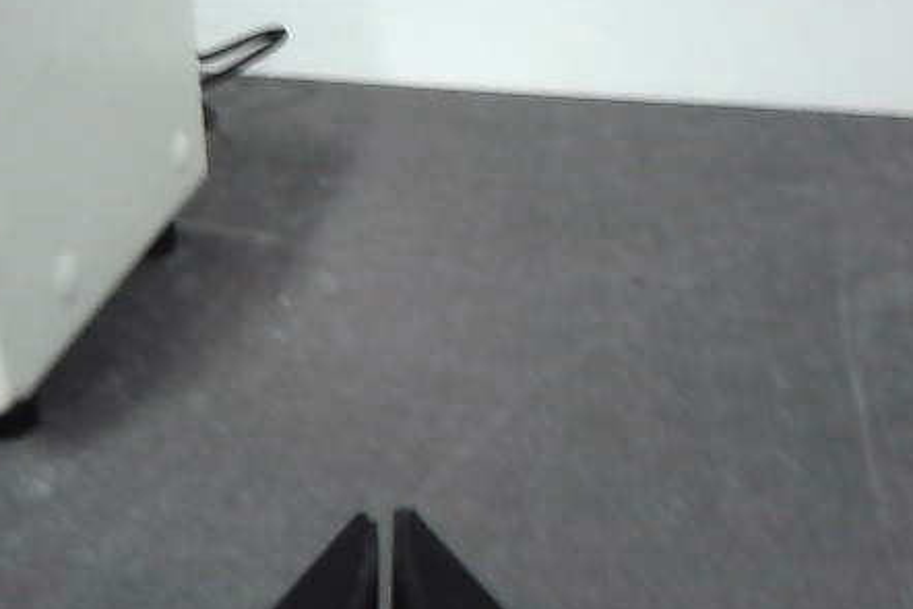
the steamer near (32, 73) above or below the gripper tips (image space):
above
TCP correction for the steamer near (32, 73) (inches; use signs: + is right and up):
-4.4, +1.5
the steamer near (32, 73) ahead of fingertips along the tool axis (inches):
8.0
